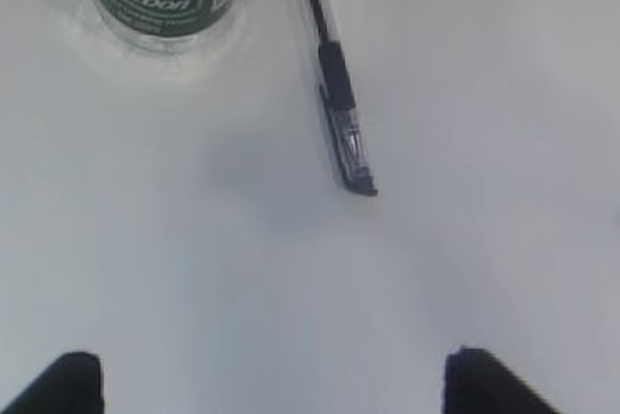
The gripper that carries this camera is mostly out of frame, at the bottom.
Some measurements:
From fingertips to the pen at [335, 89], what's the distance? 242 millimetres
